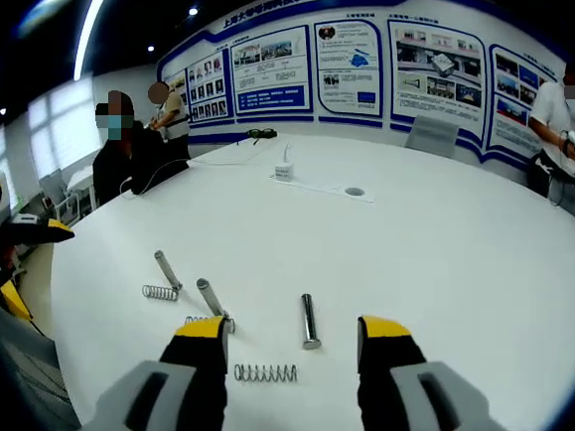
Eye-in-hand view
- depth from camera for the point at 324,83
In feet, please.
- 6.1ft.
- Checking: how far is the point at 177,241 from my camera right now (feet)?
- 1.0ft.
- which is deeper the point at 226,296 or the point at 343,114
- The point at 343,114.
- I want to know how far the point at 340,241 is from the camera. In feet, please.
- 0.9ft.
